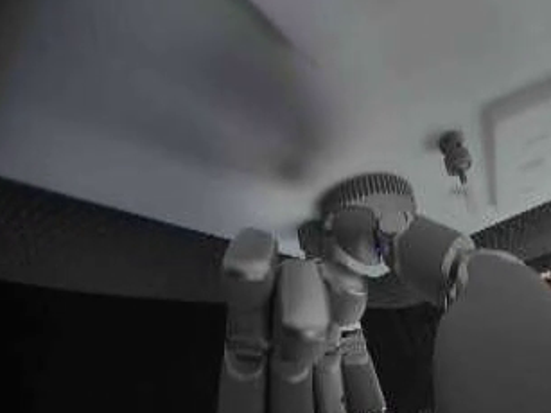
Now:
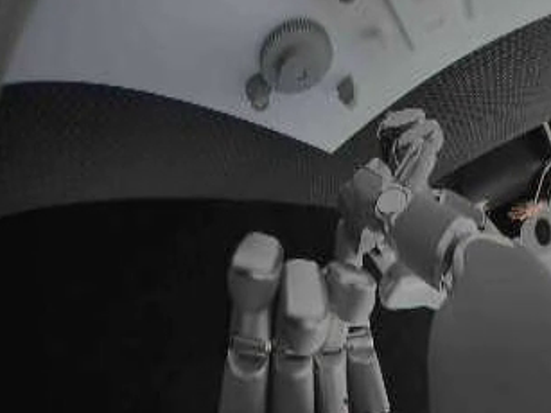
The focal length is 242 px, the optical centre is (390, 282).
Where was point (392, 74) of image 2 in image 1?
[461, 222]
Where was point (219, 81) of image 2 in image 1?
[262, 221]
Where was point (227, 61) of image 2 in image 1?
[275, 203]
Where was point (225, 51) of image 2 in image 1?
[274, 192]
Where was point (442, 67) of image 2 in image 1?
[511, 215]
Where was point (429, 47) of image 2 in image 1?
[509, 202]
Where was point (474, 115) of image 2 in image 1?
[521, 244]
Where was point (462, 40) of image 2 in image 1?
[540, 195]
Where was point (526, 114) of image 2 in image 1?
out of view
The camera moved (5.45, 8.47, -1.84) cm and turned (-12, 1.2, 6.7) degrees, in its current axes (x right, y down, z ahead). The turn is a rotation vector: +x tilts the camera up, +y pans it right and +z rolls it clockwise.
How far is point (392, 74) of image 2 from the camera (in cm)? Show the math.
Match in image 1: (461, 222)
Lens distortion: too large to triangulate
Depth ~ 23.2 cm
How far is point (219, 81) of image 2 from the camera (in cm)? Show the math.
Match in image 1: (262, 221)
Lens distortion: too large to triangulate
Depth ~ 14.4 cm
